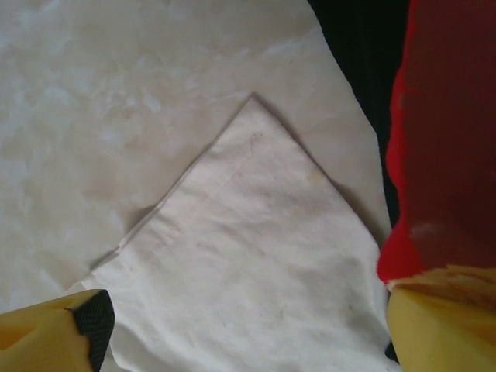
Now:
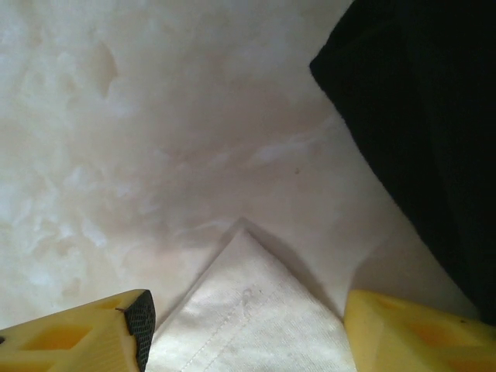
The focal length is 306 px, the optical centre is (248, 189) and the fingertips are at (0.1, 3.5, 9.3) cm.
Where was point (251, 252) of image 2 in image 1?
[258, 111]
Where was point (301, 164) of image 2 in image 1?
[293, 57]
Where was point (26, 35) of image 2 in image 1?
out of view
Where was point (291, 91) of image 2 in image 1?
[292, 8]
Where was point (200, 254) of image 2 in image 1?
[225, 114]
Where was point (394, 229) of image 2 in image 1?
[345, 99]
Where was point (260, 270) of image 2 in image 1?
[262, 121]
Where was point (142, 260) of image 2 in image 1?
[185, 120]
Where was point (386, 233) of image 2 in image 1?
[340, 102]
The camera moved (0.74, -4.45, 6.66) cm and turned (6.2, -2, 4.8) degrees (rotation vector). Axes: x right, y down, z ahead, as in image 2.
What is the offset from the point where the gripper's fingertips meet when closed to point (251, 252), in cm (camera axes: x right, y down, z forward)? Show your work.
Match in image 1: (258, 111)
Lens distortion: small
Corrected for the turn = (258, 111) rotated by (-6.2, 2, -4.8) degrees = (263, 144)
Shift in y = 144 - 252 = -108 px
Pixels from centre = 144 - 189 = -45 px
Depth = (focal length * move down - pixels from centre * move ahead) / shift = (306 * (-4.45) - (-45) * 6.66) / (-108) = (-1361.7 - (-299.7)) / (-108) = -1062 / (-108) = 9.8 cm
Right of the camera = (x - centre x) * depth / focal length = (251 - 248) * 9.8 / 306 = 0.1 cm
Down from the camera = (y - centre y) * depth / focal length = (252 - 189) * 9.8 / 306 = 2.0 cm
Offset = (right, down, depth) - fingertips = (0.1, 2.0, 9.8) - (0.1, 3.5, 9.3) = (0.0, -1.5, 0.5) cm
Between the fingers? maybe
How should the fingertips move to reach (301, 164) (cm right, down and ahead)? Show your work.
Match in image 1: (293, 57)
Lens distortion: small
Corrected for the turn = (293, 57) rotated by (-6.2, 2, -4.8) degrees = (292, 91)
Shift in y = 91 - 164 = -73 px
Pixels from centre = 91 - 189 = -98 px
Depth = (focal length * move down - pixels from centre * move ahead) / shift = (306 * (-4.45) - (-98) * 6.66) / (-73) = (-1361.7 - (-652.68)) / (-73) = -709.02 / (-73) = 9.7 cm
Right of the camera = (x - centre x) * depth / focal length = (301 - 248) * 9.7 / 306 = 1.7 cm
Down from the camera = (y - centre y) * depth / focal length = (164 - 189) * 9.7 / 306 = -0.8 cm
Offset = (right, down, depth) - fingertips = (1.7, -0.8, 9.7) - (0.1, 3.5, 9.3) = (1.6, -4.3, 0.4) cm
Between the fingers? no
